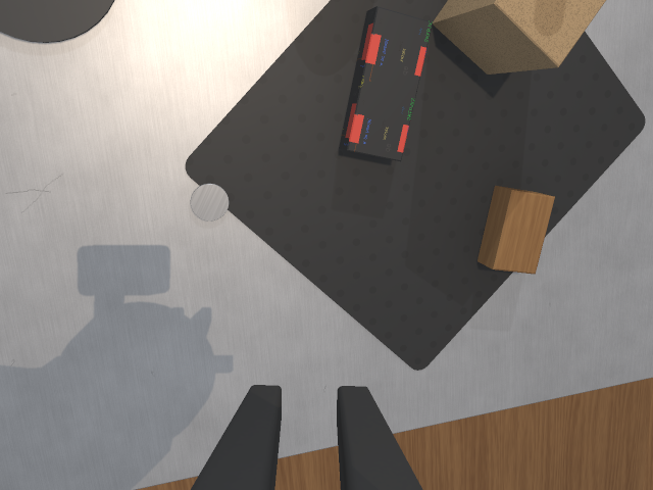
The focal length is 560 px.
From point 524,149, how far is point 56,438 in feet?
1.342

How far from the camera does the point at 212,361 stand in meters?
0.414

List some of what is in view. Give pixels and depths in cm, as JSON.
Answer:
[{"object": "block", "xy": [515, 230], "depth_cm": 42.1}, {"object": "box", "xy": [385, 84], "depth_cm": 37.3}, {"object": "coin", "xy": [209, 202], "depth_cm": 38.2}]

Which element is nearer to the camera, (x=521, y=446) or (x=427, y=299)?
(x=427, y=299)

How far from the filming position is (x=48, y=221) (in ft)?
1.189

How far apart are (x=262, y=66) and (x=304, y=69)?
2.8cm

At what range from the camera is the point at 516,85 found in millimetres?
421

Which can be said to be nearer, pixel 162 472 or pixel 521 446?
pixel 162 472

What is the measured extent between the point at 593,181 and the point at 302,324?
26.5 cm

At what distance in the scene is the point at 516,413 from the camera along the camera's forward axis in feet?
4.269

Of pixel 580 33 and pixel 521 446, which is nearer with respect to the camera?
pixel 580 33

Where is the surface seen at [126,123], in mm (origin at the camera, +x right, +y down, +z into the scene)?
(-129, -79, 360)

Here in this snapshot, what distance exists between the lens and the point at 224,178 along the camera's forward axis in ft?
1.257

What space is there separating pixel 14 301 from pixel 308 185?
0.694 ft

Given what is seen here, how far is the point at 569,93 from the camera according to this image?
43.4 cm

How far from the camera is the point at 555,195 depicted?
453 millimetres

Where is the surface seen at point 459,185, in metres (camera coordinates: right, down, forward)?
(0.102, -0.046, 0.429)

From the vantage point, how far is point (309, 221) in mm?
406
